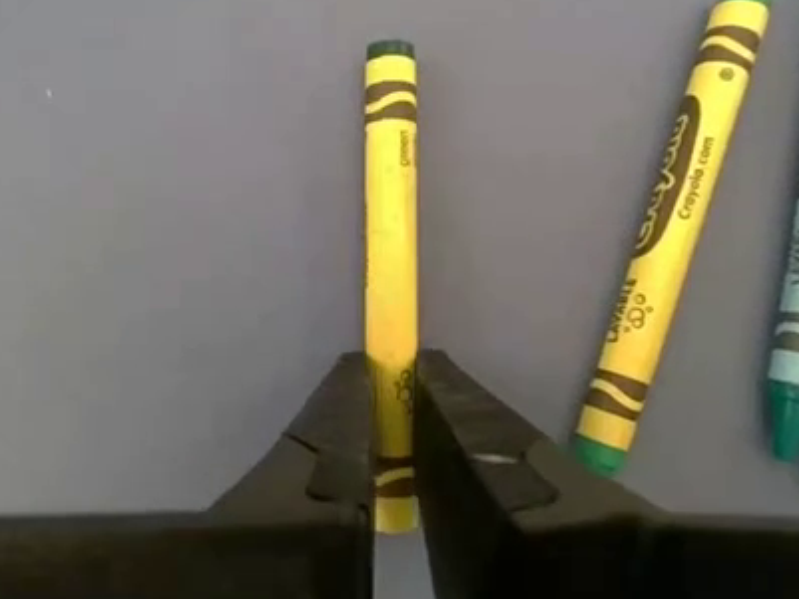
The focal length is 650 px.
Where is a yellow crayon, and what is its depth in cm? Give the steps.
Position in the image: (391, 62)
Endpoints: (391, 40), (391, 532)
Size in the image = 532 - 40 = 492 px
Physical size ≈ 8.0 cm
Distance = focal length * physical size / size in the image = 650 * 8.0 / 492 = 10.6 cm
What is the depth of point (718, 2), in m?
0.109
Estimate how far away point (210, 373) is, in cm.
11.3
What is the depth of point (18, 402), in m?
0.114
